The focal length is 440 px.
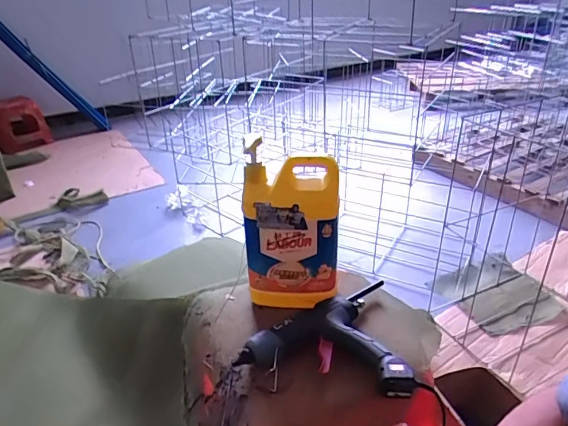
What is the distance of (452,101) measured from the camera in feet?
8.119

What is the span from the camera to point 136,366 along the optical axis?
46.22 inches

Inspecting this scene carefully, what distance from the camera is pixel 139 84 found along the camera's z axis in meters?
2.745

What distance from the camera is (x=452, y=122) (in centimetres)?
256.6

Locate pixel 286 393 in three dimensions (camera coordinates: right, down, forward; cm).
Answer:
(0.3, 23.5, 57.7)

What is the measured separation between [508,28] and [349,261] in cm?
144.7

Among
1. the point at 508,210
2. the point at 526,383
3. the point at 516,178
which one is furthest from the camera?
the point at 516,178

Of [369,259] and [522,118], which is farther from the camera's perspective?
[522,118]

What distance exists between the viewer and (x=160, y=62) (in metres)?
1.523

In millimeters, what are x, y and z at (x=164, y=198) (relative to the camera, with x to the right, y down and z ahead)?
(-563, -66, 2095)

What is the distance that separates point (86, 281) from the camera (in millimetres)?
1545

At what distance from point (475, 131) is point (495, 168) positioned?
34.0 centimetres

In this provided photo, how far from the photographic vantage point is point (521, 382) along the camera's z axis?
1.016 meters

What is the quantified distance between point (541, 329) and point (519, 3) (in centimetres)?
172.0

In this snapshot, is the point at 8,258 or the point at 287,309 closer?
the point at 287,309

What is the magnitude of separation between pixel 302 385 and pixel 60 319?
3.019ft

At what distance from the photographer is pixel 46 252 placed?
1.740 m

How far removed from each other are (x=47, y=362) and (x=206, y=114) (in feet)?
4.890

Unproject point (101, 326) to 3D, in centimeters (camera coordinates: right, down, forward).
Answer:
(-49.0, 30.5, 119.2)

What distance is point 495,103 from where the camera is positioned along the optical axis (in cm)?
243.7

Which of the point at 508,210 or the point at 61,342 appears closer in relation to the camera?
the point at 61,342

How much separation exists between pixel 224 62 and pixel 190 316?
157.0cm

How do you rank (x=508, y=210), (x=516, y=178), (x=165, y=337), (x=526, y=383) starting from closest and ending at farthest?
(x=526, y=383) < (x=165, y=337) < (x=508, y=210) < (x=516, y=178)
